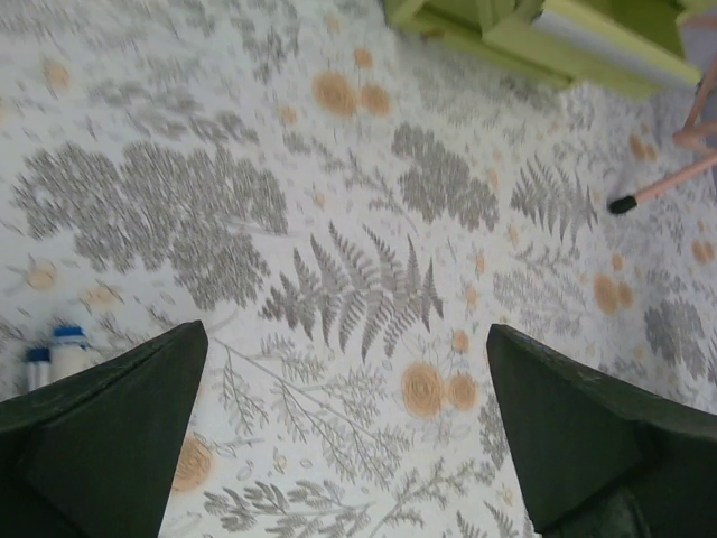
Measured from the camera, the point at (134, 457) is 10.0 cm away.
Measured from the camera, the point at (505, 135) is 50.0 cm away.
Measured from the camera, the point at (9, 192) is 24.3 cm away.
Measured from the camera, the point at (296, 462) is 29.1 cm away.
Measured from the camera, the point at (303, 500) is 28.8 cm away.
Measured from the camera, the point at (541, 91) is 56.3 cm away.
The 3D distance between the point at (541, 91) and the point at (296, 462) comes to 49.3 cm.
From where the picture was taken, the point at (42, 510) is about 7.0 cm away.
